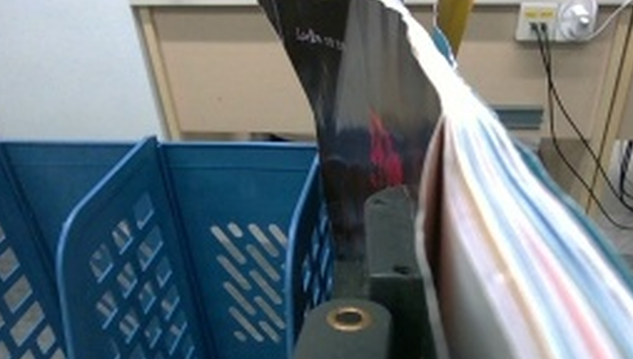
Camera-to-pixel column 21, row 58 range in m? No need to be exact. Just the number. Answer: 1.5
Depth to pixel column 93, row 135, please. In m, please. No need to be exact. Just the number. Answer: 1.6
What's the camera depth reading for pixel column 43, row 21 in m? No need to be exact. Just the number. Answer: 1.4
For pixel column 140, row 185 and pixel column 616, row 148, which is farther from the camera? Answer: pixel column 616, row 148
Between pixel column 616, row 148 and pixel column 43, row 21, what's the distance in m? No need to be exact. Just the number. Answer: 1.6
